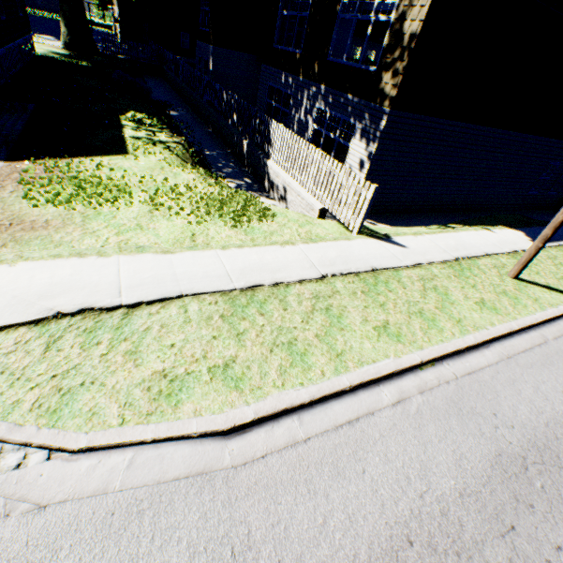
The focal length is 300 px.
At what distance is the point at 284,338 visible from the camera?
14.0ft

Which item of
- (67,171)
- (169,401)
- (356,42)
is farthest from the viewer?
(356,42)

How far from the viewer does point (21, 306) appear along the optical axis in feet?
12.4

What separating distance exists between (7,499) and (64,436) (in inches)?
21.0

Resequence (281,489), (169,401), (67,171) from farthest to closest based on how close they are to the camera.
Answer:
(67,171), (169,401), (281,489)

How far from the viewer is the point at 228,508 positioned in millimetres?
2687

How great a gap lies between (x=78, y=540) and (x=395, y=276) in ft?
19.5

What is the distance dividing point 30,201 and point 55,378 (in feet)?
14.9

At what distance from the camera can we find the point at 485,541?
9.58ft

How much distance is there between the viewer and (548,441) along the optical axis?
3973 millimetres

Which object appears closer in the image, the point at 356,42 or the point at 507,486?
the point at 507,486

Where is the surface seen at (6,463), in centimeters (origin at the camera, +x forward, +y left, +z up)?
(257, 241, -159)

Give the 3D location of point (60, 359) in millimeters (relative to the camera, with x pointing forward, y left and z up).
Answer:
(3329, 2498, -877)

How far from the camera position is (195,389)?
339 cm

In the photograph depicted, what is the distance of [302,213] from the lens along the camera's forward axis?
9378 mm

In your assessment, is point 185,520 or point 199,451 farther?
point 199,451

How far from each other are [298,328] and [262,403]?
1.35 m

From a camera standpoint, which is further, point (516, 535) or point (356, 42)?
point (356, 42)

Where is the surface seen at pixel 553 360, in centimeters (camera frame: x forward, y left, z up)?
(533, -473, -137)

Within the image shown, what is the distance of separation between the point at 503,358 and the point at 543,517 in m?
2.44

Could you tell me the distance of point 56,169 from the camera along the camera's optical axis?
7193 millimetres

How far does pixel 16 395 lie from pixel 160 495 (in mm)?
1772

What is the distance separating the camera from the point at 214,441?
3.10 metres
